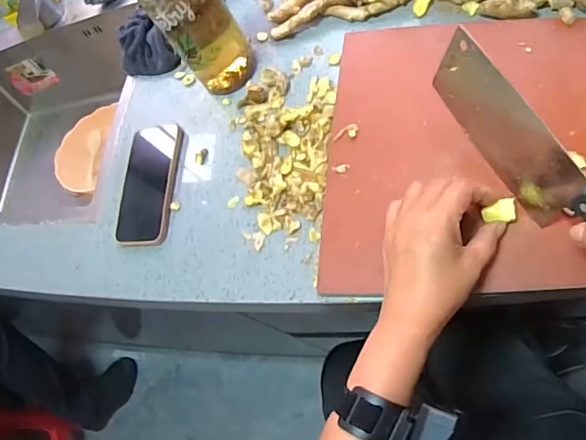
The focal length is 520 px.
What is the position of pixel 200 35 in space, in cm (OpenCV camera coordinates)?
(-10.8, -19.3, 53.4)

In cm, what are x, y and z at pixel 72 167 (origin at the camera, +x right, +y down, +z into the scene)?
(-43.1, -8.7, 93.5)

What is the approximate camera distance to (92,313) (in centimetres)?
151.0

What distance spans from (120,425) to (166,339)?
32.7 centimetres

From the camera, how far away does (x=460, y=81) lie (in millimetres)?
432

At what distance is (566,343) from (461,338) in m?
0.57

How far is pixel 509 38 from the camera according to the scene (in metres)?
0.49

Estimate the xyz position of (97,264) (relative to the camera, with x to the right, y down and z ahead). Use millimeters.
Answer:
(-242, 57, 602)

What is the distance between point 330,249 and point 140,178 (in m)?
0.27

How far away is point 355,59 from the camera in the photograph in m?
0.56

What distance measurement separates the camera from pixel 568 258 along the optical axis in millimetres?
401

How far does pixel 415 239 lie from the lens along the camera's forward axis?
390 mm

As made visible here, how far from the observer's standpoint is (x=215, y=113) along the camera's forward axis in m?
0.61

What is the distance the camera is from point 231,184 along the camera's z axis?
1.860ft

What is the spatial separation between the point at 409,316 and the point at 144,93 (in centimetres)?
47.8

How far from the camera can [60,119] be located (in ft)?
3.60
